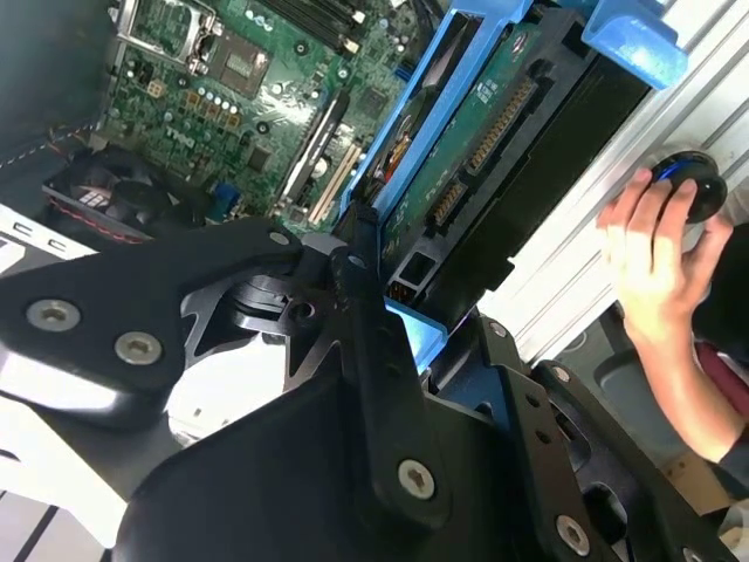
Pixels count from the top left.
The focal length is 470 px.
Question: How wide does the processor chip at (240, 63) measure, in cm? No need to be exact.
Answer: 4 centimeters

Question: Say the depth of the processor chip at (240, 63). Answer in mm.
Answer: 380 millimeters

